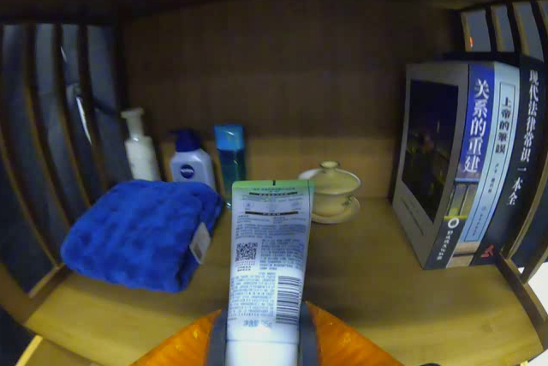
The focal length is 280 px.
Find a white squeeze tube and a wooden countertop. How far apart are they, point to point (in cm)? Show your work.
White squeeze tube: pixel (268, 260), depth ≈ 12.9 cm
Wooden countertop: pixel (392, 299), depth ≈ 24.0 cm
Difference across the image ≈ 14.9 cm
Depth difference = 24.0 − 12.9 = 11.1 cm
Straight-line distance = √(difference across the image² + depth difference²) = √(14.9² + 11.1²) = 18.6 cm
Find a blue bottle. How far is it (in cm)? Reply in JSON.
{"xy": [230, 153], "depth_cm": 40.0}
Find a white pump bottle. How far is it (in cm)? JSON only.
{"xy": [139, 147], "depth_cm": 42.6}
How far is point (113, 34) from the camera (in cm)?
35.9
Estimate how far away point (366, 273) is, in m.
0.28
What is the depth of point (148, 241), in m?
0.28
